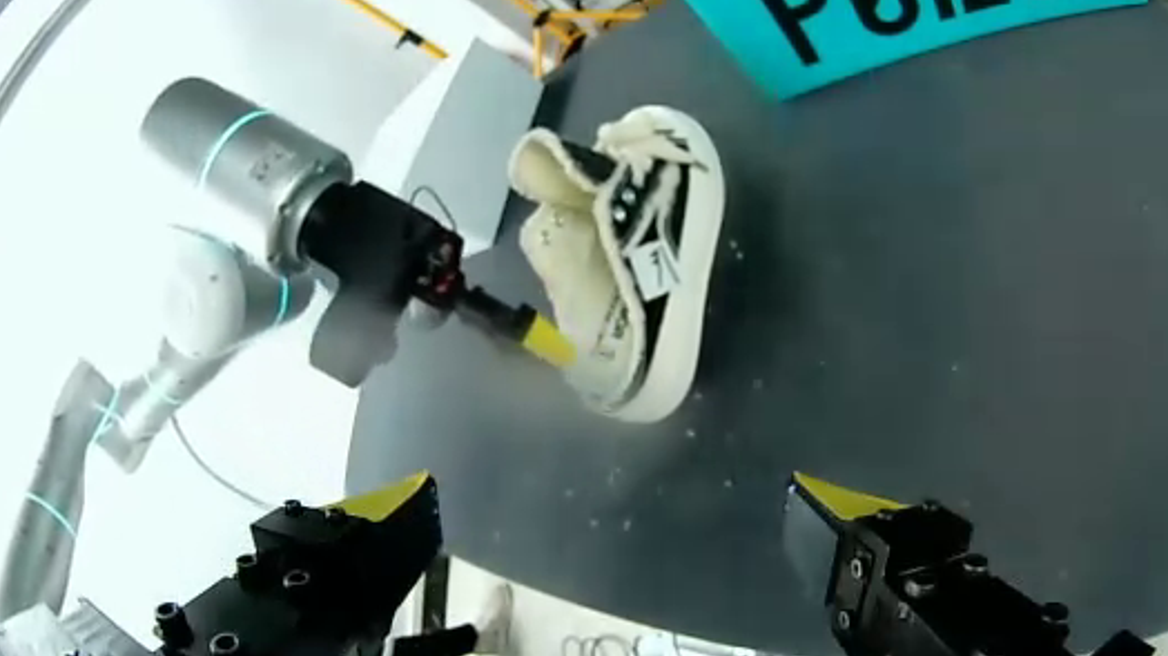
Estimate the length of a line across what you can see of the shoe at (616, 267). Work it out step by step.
Actual size: about 12.5 cm
Edges: (541, 278), (715, 254)
Size in pixels = sqrt((715 - 541)^2 + (278 - 254)^2) = 176 px
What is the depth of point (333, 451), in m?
1.379
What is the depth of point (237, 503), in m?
1.080
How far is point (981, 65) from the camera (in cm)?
22.4
